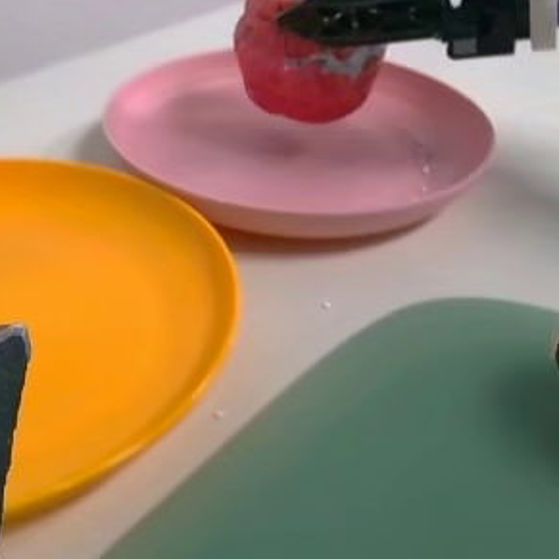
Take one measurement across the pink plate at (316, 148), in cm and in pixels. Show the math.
Physical span ≈ 17.7 cm
Endpoints: (107, 131), (486, 162)
Span in the image = √((486 − 107)² + (162 − 131)²) = 380 px
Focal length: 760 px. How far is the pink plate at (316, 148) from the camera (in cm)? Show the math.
Depth = focal length × physical span ÷ span in the image = 760 × 17.7 ÷ 380 = 35.4 cm
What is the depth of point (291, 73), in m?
0.338
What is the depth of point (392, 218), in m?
0.309
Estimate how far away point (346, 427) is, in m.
0.236
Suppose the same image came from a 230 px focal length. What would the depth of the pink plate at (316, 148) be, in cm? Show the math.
Depth = focal length × physical span ÷ span in the image = 230 × 17.7 ÷ 380 = 10.7 cm
